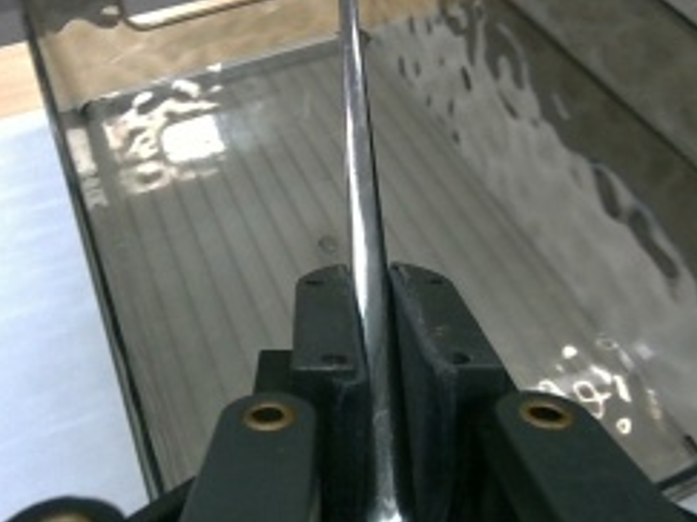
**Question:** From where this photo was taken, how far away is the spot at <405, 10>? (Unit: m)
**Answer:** 0.282m

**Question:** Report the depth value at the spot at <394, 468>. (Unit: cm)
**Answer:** 8.5cm

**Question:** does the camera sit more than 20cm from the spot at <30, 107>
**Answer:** yes

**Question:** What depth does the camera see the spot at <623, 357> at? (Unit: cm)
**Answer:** 21.7cm

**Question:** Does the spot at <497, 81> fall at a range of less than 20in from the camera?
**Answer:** yes

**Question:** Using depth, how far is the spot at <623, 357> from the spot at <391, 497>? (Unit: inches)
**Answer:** 6.3in

